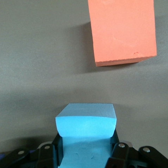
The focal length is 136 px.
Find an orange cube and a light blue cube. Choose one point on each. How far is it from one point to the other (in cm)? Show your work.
Orange cube: at (124, 32), depth ≈ 12.5 cm
Light blue cube: at (85, 129), depth ≈ 13.3 cm
Difference across the image ≈ 9.9 cm
Depth difference = 13.3 - 12.5 = 0.8 cm
Straight-line distance = √(difference across the image² + depth difference²) = √(9.9² + 0.8²) = 9.9 cm
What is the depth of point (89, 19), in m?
0.183
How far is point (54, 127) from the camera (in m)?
0.193
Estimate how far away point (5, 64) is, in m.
0.188
